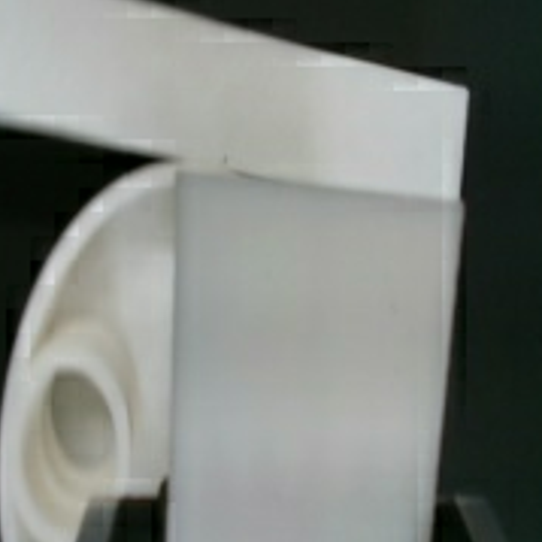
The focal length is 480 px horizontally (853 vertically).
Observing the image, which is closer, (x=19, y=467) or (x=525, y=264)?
(x=19, y=467)

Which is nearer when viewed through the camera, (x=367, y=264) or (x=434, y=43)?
(x=367, y=264)

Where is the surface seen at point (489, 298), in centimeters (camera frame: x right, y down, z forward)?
(7.7, 0.5, 17.4)

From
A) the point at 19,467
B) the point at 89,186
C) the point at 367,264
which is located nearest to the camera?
the point at 367,264

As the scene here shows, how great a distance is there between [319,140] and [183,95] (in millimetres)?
37

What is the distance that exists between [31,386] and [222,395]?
57mm

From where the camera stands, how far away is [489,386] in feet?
0.580

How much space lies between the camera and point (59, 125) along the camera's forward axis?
12.1cm

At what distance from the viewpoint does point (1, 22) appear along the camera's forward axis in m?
0.116

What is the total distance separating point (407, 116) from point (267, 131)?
0.039 metres

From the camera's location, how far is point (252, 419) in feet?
0.346

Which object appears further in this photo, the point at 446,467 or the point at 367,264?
the point at 446,467

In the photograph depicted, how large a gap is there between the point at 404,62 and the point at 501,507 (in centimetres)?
10.0

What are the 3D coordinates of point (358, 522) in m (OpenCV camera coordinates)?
(0.019, 0.031, 0.107)

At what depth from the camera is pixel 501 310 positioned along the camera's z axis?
0.573ft

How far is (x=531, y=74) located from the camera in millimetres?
168

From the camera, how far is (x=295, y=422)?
10.6 cm

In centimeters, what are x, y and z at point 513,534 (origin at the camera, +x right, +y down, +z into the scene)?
(9.1, 5.6, 18.3)

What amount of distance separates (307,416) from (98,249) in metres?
0.073

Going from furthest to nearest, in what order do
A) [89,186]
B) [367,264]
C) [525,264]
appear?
[525,264], [89,186], [367,264]

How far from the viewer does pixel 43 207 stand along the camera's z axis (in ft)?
0.491

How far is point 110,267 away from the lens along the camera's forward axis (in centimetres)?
14.5

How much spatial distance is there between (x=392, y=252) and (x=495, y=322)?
8.8 cm
